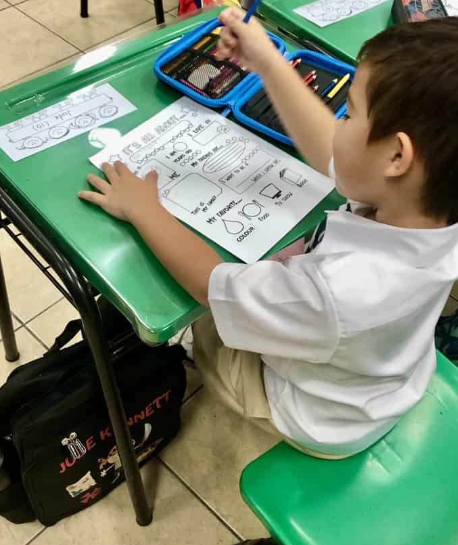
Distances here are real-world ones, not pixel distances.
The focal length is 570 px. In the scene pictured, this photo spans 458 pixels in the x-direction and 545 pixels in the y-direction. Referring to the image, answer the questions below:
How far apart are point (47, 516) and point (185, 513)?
0.28 meters

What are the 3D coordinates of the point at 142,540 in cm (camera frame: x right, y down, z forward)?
(-18, 56, 120)

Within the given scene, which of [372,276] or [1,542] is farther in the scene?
[1,542]

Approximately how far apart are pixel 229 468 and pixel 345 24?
1.01 metres

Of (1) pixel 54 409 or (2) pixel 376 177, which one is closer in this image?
(2) pixel 376 177

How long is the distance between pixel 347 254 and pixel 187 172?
12.0 inches

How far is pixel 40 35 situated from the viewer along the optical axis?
232 cm

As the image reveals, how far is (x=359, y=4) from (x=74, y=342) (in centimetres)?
104

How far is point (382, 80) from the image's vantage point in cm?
61

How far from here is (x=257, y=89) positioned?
0.96m

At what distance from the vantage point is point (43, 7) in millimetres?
2462

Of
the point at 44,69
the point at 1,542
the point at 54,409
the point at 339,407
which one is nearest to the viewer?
the point at 339,407

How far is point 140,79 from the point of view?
98cm

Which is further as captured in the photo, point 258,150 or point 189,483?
point 189,483

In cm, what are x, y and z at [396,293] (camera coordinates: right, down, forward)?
(19, 2, 64)

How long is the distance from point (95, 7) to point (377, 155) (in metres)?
2.24

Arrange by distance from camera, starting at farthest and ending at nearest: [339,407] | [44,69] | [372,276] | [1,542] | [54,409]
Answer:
1. [44,69]
2. [1,542]
3. [54,409]
4. [339,407]
5. [372,276]

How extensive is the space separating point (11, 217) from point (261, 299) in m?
0.37

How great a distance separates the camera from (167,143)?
882 millimetres

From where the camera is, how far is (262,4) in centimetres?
123

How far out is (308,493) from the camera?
0.80 m

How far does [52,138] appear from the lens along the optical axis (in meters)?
0.87

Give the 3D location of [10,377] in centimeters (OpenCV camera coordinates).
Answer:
(-39, 19, 103)
